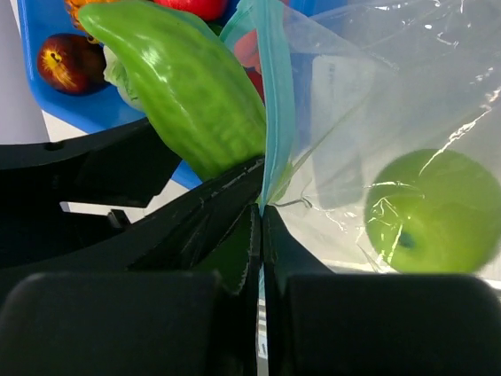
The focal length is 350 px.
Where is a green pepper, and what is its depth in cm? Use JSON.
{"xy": [198, 97], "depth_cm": 13.7}
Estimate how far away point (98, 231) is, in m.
0.178
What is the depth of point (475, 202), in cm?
29.0
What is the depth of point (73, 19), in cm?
39.8
